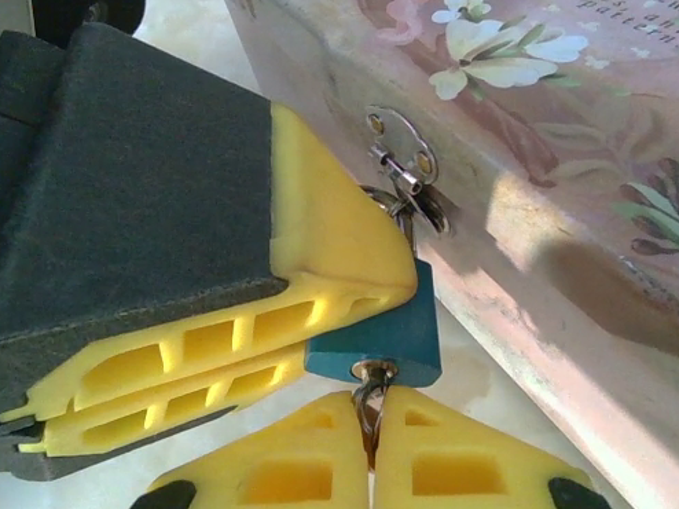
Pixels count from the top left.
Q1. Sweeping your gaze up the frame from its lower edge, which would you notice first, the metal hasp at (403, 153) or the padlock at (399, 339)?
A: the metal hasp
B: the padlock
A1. B

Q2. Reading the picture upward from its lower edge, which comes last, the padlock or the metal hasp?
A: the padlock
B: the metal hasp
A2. B

